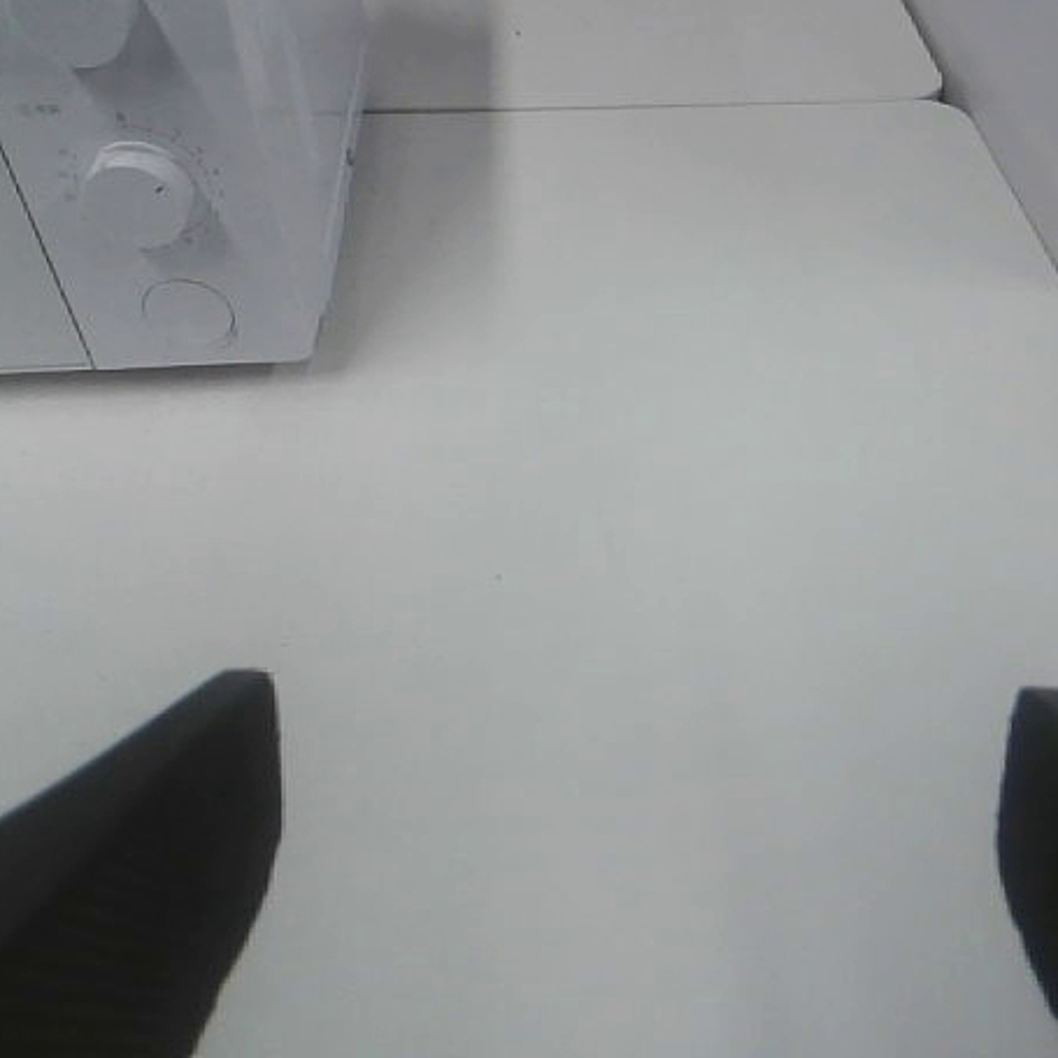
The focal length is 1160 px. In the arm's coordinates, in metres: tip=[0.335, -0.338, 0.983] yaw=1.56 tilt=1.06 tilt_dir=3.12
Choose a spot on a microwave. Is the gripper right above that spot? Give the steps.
Microwave: pixel (133, 152)
Spot straight below the gripper: below the image
Error right in the image ≈ -0.180 m
Error up in the image ≈ 0.306 m
Image right, in the arm's axes = (cos(yaw), sin(yaw)) = (cos(1.56), sin(1.56)) = (0.011, 1.000)
Image up, in the arm's axes = (-sin(yaw), cos(yaw)) = (-1.000, 0.011)
Move = error right × image right + error up × image up = -0.180 × (0.011, 1.000) + 0.306 × (-1.000, 0.011) = (-0.308, -0.177) m
Goal = tip + move = (0.335, -0.338) + (-0.308, -0.177) = (0.027, -0.515) m
Distance to move = √((-0.308)² + (-0.177)²) = 0.355 m
Lined up (within 0.02 m)? 0.355 ≥ 0.02, so no
